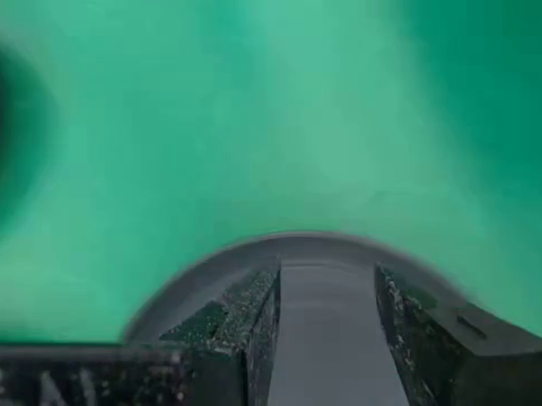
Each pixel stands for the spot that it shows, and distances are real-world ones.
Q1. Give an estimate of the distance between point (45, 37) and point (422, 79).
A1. 23.3 centimetres

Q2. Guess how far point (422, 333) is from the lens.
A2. 7.2 centimetres

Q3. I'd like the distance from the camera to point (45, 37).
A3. 24.0 centimetres

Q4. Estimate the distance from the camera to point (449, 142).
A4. 17.7 centimetres

